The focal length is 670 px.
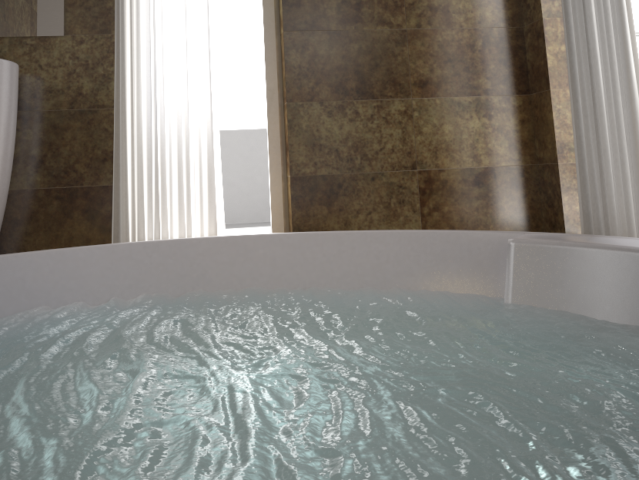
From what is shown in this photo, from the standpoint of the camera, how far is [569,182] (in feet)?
10.7

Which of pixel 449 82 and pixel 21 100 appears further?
pixel 449 82

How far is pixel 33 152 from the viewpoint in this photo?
301 centimetres

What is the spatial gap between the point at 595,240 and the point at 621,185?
146cm

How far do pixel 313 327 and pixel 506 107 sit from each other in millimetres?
2414

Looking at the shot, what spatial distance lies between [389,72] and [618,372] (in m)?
2.48

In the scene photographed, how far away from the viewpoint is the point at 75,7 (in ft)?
9.77

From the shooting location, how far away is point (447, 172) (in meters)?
3.36

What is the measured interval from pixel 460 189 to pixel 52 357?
2503 mm

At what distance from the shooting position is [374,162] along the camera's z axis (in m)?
3.29

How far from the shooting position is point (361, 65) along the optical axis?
10.6 feet

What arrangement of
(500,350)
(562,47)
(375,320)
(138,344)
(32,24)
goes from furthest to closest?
1. (562,47)
2. (32,24)
3. (375,320)
4. (138,344)
5. (500,350)

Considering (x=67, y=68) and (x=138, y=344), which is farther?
(x=67, y=68)

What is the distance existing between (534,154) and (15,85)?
2.51 meters

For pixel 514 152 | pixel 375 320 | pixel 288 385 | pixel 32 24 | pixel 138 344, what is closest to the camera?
pixel 288 385

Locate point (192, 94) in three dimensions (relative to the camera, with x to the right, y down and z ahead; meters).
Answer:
(-0.60, -0.67, 3.08)

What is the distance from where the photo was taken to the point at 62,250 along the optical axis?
171 cm

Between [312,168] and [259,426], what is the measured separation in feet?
8.11

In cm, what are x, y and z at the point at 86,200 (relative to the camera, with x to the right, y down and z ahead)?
(-107, -17, 307)

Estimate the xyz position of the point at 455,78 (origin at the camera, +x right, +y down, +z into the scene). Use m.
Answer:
(0.70, -0.80, 3.33)

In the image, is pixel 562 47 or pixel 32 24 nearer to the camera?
pixel 32 24

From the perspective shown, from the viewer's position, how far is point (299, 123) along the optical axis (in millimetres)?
3211

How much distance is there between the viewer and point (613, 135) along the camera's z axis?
2691 millimetres
